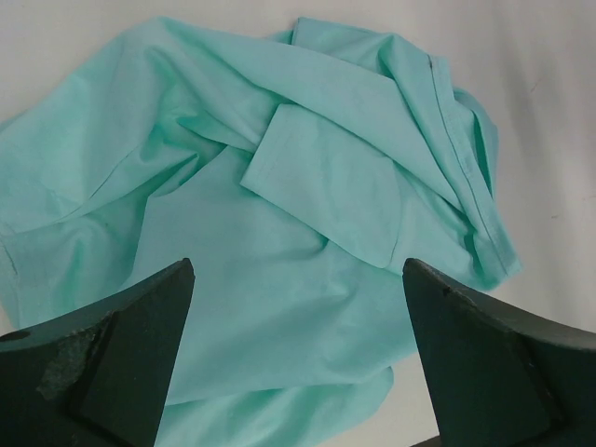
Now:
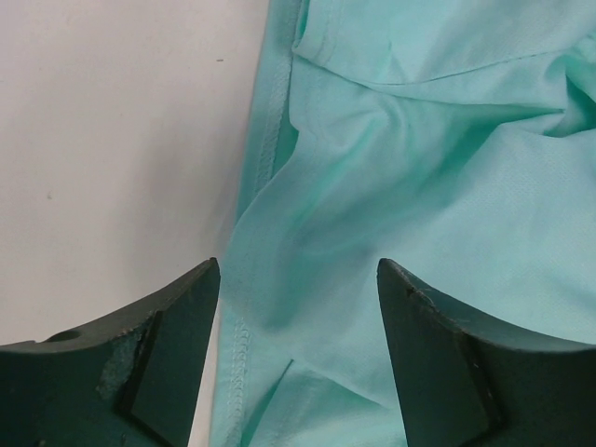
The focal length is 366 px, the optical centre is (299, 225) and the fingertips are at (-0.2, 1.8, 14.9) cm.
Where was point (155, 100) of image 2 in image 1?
out of view
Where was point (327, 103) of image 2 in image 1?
[42, 248]
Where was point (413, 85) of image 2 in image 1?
[85, 204]
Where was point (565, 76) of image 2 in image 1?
[166, 144]
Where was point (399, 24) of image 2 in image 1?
[50, 176]
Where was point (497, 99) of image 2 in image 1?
[135, 183]
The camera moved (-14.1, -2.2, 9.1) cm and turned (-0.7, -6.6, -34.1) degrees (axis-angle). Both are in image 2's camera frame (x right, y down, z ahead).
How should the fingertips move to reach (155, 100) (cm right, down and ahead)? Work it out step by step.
Same point in image 1: out of view, so can't triangulate
Depth by eye ≈ 17.1 cm
Right of the camera = (x − centre x) × depth / focal length = (155 − 299) × 17.1 / 366 = -6.7 cm
Down from the camera = (y − centre y) × depth / focal length = (100 − 225) × 17.1 / 366 = -5.8 cm
Offset = (right, down, depth) − fingertips = (-6.7, -5.8, 17.1) − (-0.2, 1.8, 14.9) = (-6.5, -7.6, 2.2) cm
If I closed now, would that point be between the fingertips? no
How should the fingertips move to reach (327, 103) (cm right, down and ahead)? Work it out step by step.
Same point in image 1: (42, 248)
Lens distortion: small
With the camera's turn undone = (42, 248) rotated by (0.7, 6.6, 34.1) degrees = (128, 116)
Shift in x = 128 − 327 = -199 px
Pixels from centre = 128 − 299 = -171 px
Depth = (focal length × move right − pixels from centre × move ahead) / shift = (366 × (-14.1) − (-171) × 9.1) / (-199) = (-5160.6 − (-1556.1)) / (-199) = -3604.5 / (-199) = 18.1 cm
Right of the camera = (x − centre x) × depth / focal length = (327 − 299) × 18.1 / 366 = 1.4 cm
Down from the camera = (y − centre y) × depth / focal length = (103 − 225) × 18.1 / 366 = -6.0 cm
Offset = (right, down, depth) − fingertips = (1.4, -6.0, 18.1) − (-0.2, 1.8, 14.9) = (1.6, -7.8, 3.2) cm
If I closed now, would that point be between the fingertips? no
